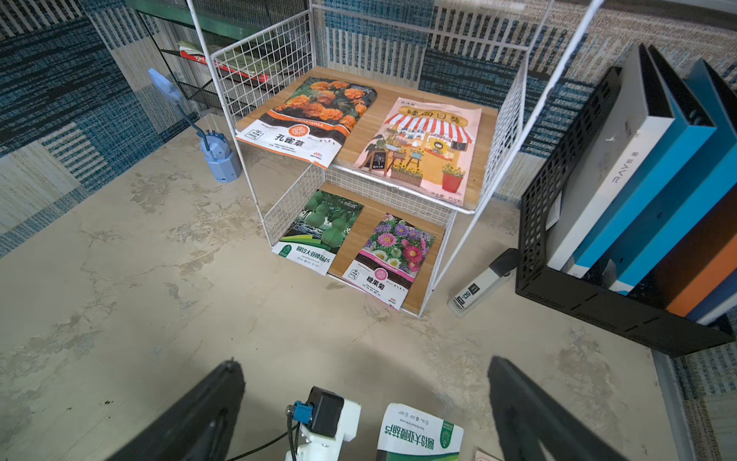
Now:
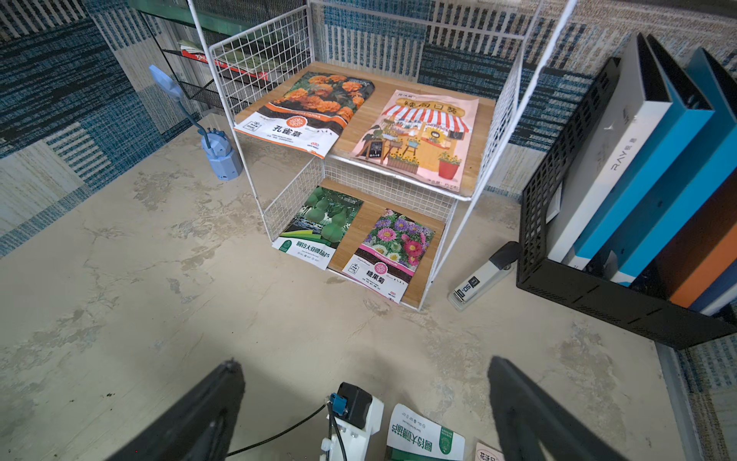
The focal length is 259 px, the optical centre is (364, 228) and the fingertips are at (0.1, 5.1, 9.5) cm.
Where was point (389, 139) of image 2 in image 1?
[393, 149]
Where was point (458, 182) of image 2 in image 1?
[462, 195]
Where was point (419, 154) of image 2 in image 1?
[423, 166]
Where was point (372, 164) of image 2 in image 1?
[376, 176]
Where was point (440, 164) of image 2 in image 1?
[443, 176]
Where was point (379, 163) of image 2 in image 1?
[383, 174]
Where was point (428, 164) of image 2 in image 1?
[431, 176]
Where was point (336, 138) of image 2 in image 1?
[339, 148]
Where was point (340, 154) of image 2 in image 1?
[343, 164]
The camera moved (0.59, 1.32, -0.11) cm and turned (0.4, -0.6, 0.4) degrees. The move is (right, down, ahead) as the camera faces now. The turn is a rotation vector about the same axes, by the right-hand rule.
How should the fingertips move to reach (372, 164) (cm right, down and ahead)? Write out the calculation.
In image 1: (376, 176)
Lens distortion: small, but non-square pixels can throw off triangulation
Depth by eye ≈ 27.2 cm
Right of the camera ≈ 0.9 cm
Down from the camera ≈ -6.2 cm
Offset = (right, down, depth) - fingertips = (0.9, -6.2, 27.2) - (0.1, 5.1, 9.5) = (0.8, -11.3, 17.7) cm
Between the fingers? no
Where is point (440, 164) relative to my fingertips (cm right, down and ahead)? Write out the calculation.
In image 1: (443, 176)
Lens distortion: small
Without the rotation = (443, 176) rotated by (-0.4, 0.6, -0.4) degrees = (446, 177)
Parallax in y = 177 - 164 = 13 px
Pixels from centre = 177 - 228 = -51 px
Depth = (focal length · move down - pixels from centre · move ahead) / parallax = (259 · 1.32 - (-51) · (-0.11)) / 13 = (341.88 - 5.61) / 13 = 336.27 / 13 = 25.9 cm
Right of the camera ≈ 7.6 cm
Down from the camera ≈ -6.0 cm
Offset = (right, down, depth) - fingertips = (7.6, -6.0, 25.9) - (0.1, 5.1, 9.5) = (7.5, -11.1, 16.4) cm
Between the fingers? no
